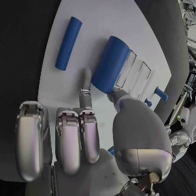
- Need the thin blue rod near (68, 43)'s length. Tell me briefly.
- Roughly 5.0 cm at its longest.
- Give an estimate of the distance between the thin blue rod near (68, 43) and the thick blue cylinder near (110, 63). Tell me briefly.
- Around 5.5 cm.
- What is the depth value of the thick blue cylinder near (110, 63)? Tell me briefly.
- Depth: 10.9 cm.
